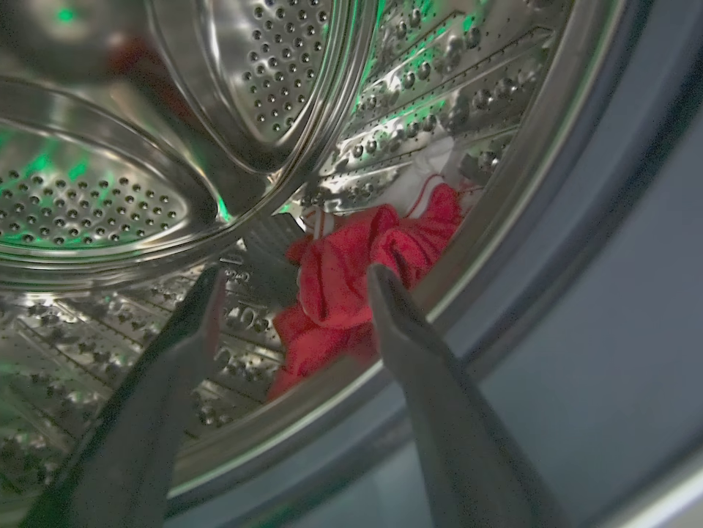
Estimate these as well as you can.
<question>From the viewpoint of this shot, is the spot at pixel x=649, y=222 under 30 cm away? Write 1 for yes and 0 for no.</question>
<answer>1</answer>
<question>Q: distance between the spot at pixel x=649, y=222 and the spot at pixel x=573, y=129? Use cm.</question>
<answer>about 4.6 cm</answer>
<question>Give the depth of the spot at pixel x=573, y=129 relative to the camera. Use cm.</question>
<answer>about 15.1 cm</answer>
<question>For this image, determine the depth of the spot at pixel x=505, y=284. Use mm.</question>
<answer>about 171 mm</answer>
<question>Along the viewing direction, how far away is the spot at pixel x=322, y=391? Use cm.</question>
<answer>about 19.4 cm</answer>
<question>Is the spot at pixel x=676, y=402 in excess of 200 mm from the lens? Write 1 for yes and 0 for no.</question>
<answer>0</answer>
